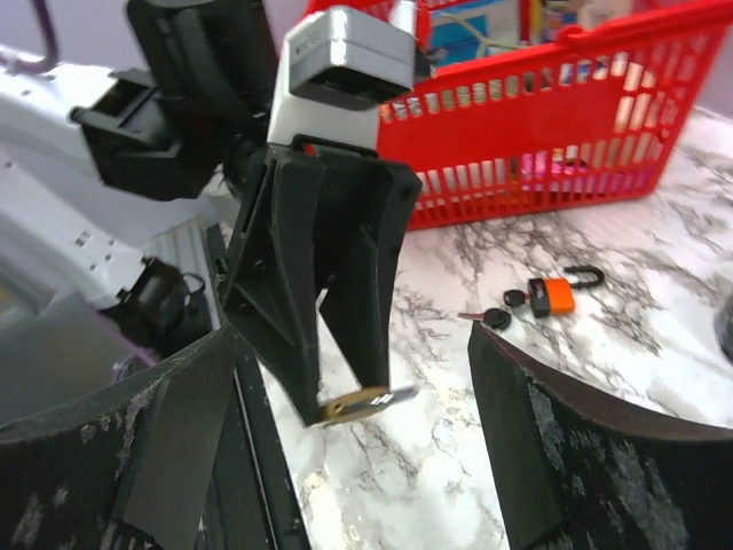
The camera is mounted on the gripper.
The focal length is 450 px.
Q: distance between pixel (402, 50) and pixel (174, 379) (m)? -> Around 0.150 m
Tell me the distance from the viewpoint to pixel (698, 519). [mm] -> Around 50 mm
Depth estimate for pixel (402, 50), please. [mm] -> Around 180 mm
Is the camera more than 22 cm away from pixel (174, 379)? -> No
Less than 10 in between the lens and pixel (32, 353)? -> No
